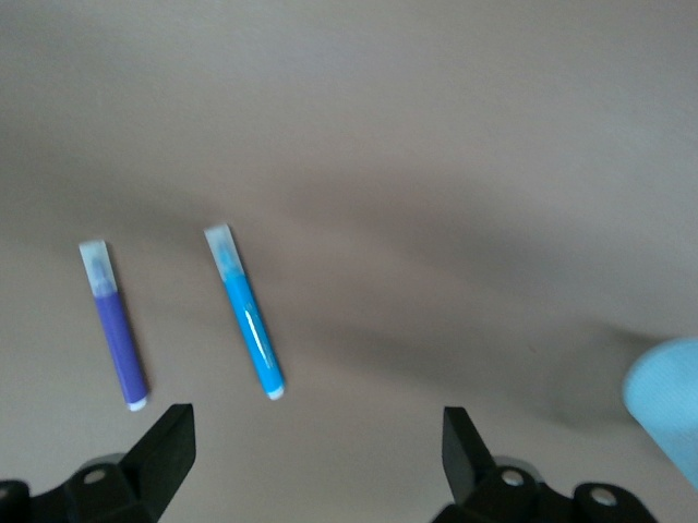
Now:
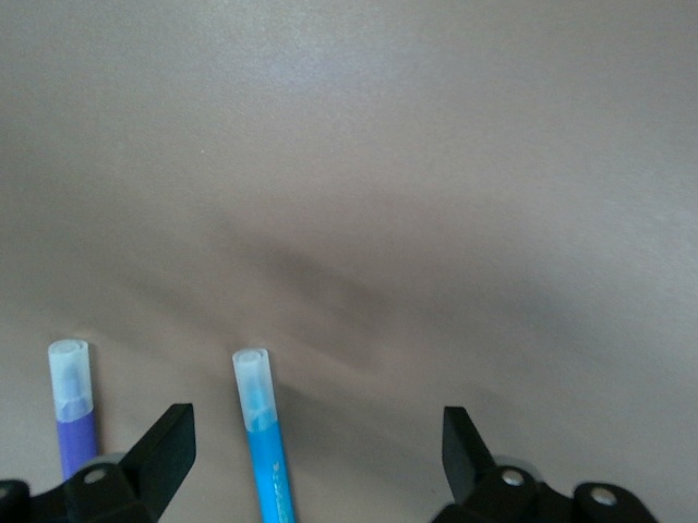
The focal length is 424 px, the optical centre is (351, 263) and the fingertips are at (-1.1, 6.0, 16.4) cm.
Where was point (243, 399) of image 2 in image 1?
[216, 259]
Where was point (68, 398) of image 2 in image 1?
[98, 280]
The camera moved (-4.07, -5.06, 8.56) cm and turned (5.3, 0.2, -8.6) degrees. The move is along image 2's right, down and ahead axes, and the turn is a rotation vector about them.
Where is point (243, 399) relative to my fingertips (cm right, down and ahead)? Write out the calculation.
Match in image 1: (216, 259)
Lens distortion: small
Without the rotation = (216, 259) rotated by (-5.3, -0.2, 8.6) degrees = (213, 278)
Parallax in y = 278 − 399 = -121 px
Pixels from centre = 278 − 263 = 15 px
Depth = (focal length × move down − pixels from centre × move ahead) / parallax = (424 × (-5.06) − 15 × 8.56) / (-121) = (-2145.44 − 128.4) / (-121) = -2273.84 / (-121) = 18.8 cm
Right of the camera = (x − centre x) × depth / focal length = (243 − 351) × 18.8 / 424 = -4.8 cm
Down from the camera = (y − centre y) × depth / focal length = (399 − 263) × 18.8 / 424 = 6.0 cm
From the fingertips = (right, down, depth) − fingertips = (-4.8, 6.0, 18.8) − (-1.1, 6.0, 16.4) = (-3.7, 0.0, 2.4) cm
If I closed now, would that point be between the fingertips? no
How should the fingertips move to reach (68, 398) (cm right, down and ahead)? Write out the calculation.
Match in image 1: (98, 280)
Lens distortion: small
Without the rotation = (98, 280) rotated by (-5.3, -0.2, 8.6) degrees = (92, 281)
Parallax in y = 281 − 398 = -117 px
Pixels from centre = 281 − 263 = 18 px
Depth = (focal length × move down − pixels from centre × move ahead) / parallax = (424 × (-5.06) − 18 × 8.56) / (-117) = (-2145.44 − 154.08) / (-117) = -2299.52 / (-117) = 19.7 cm
Right of the camera ≈ -13.4 cm
Down from the camera ≈ 6.4 cm
From the fingertips = (right, down, depth) − fingertips = (-13.4, 6.4, 19.7) − (-1.1, 6.0, 16.4) = (-12.3, 0.4, 3.3) cm
If I closed now, would that point be between the fingertips? no
